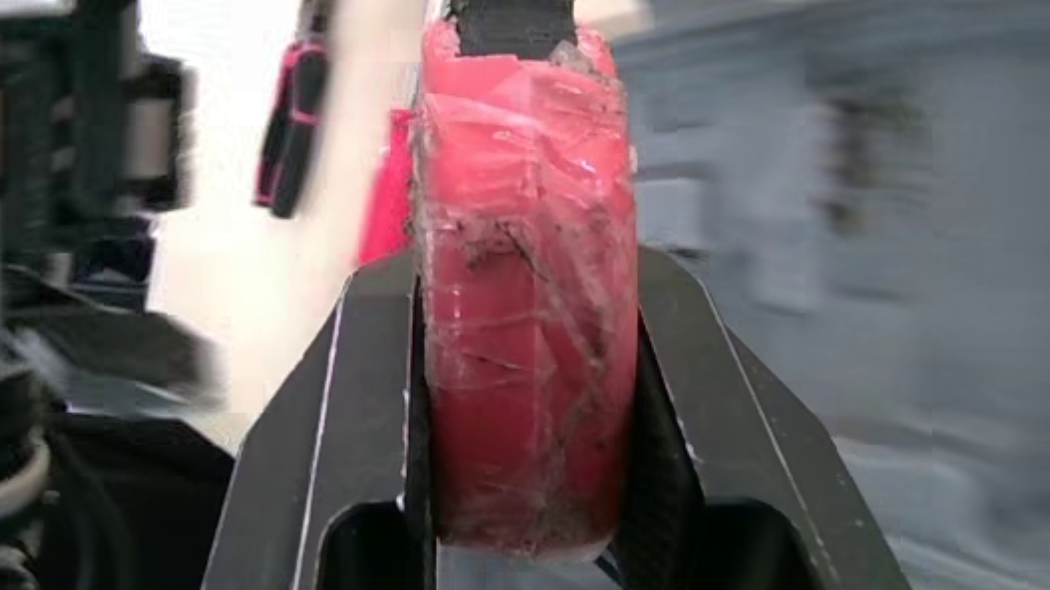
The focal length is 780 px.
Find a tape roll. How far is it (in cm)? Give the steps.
Pixel: (525, 172)
Edge pixels: (422, 279), (636, 261)
Apparent size = √((636 − 422)² + (279 − 261)²) = 215 px
Real size ≈ 1.8 cm
Depth = focal length × real size / apparent size = 780 × 1.8 / 215 = 6.5 cm
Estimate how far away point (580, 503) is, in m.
0.066
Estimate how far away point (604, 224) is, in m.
0.062
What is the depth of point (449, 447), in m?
0.065
